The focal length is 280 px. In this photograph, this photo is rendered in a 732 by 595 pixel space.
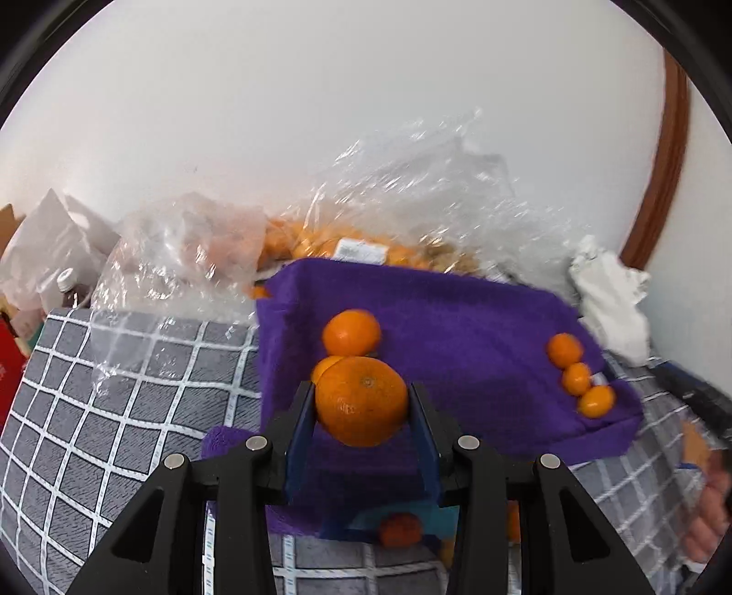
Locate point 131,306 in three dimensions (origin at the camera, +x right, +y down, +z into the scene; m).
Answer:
(-0.212, -0.010, 0.194)

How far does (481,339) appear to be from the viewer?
10.46 inches

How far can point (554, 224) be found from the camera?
1.169 ft

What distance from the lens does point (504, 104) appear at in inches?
10.90

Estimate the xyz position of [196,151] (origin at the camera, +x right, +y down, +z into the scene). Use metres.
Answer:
(-0.230, -0.232, 0.291)

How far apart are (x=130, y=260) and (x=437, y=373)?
1.003ft

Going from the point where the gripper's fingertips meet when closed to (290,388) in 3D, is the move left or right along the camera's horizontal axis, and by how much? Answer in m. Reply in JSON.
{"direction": "left", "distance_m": 0.043}

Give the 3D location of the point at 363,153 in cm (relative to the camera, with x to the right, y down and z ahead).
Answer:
(0.1, -20.9, 31.6)

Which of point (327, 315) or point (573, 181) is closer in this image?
point (327, 315)

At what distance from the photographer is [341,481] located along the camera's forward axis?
11.7 cm

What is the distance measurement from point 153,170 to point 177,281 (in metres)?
0.249

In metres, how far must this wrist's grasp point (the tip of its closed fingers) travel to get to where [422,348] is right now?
0.125

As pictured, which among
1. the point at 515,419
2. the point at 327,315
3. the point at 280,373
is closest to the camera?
the point at 280,373

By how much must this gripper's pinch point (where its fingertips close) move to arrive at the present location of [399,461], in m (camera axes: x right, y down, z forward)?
(0.023, 0.054, 0.027)

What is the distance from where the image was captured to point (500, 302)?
0.302 metres

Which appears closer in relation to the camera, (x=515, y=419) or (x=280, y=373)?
(x=280, y=373)

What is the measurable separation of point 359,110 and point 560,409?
405 millimetres

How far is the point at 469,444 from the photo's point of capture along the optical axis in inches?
2.93

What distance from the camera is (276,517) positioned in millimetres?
108

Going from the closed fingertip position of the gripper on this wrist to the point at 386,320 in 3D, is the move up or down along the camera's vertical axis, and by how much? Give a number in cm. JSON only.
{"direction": "up", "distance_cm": 3.3}

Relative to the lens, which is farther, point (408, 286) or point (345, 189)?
point (345, 189)

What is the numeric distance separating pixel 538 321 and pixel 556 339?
0.054m

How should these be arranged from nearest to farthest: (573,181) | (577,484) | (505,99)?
1. (577,484)
2. (505,99)
3. (573,181)

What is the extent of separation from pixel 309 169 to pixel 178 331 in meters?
0.262

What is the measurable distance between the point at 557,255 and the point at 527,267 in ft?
0.244

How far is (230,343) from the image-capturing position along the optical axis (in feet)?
0.689

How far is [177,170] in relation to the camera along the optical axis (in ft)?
0.993
